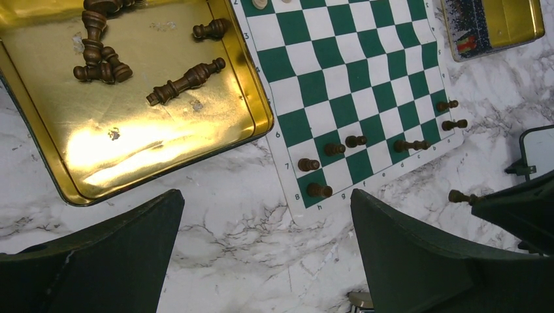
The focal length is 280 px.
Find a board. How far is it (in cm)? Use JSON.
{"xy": [347, 55], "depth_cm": 35.8}
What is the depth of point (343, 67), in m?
0.35
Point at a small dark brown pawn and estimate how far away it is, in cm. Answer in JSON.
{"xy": [318, 190], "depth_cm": 31.3}
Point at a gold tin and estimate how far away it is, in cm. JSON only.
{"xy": [112, 140], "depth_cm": 24.3}
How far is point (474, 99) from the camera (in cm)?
47.9
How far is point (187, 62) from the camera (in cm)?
27.2
